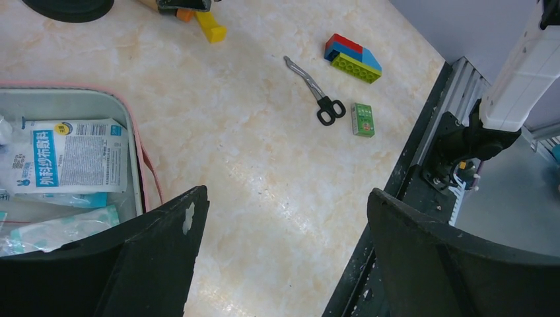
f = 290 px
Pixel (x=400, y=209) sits 108 mm from the camera.
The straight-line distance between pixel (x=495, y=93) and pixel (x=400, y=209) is 433 mm.
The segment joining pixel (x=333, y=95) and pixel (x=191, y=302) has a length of 399 mm.
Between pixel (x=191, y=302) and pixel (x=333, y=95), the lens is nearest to pixel (x=191, y=302).
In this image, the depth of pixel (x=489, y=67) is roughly 733 mm.
